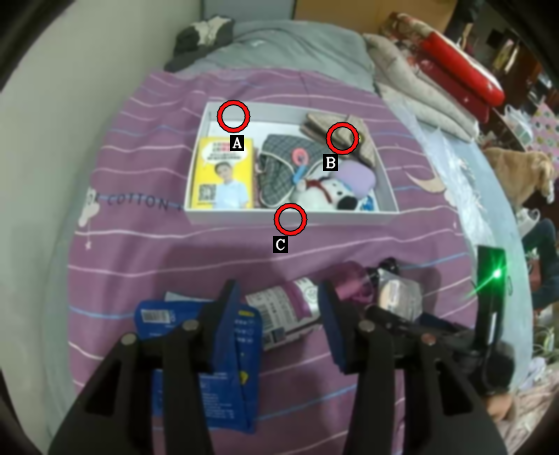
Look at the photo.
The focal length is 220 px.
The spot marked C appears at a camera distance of 245 millimetres.
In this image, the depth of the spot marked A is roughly 313 millimetres.
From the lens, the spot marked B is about 293 millimetres away.
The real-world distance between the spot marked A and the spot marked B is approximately 179 millimetres.
